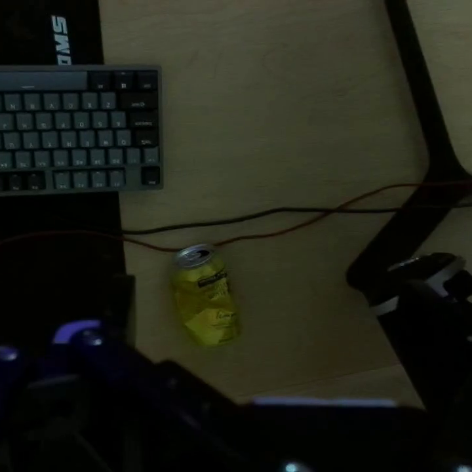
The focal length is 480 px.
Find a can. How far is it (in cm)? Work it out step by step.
Location: (208, 299)
Edges: (189, 247), (217, 346)
Size in pixels = √((217 − 189)² + (346 − 247)²) = 103 px
True size ≈ 12.6 cm
Distance = focal length × true size / size in pixels = 480 × 12.6 / 103 = 58.7 cm
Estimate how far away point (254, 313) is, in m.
0.649
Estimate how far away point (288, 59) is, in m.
0.544
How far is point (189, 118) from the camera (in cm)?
54.7
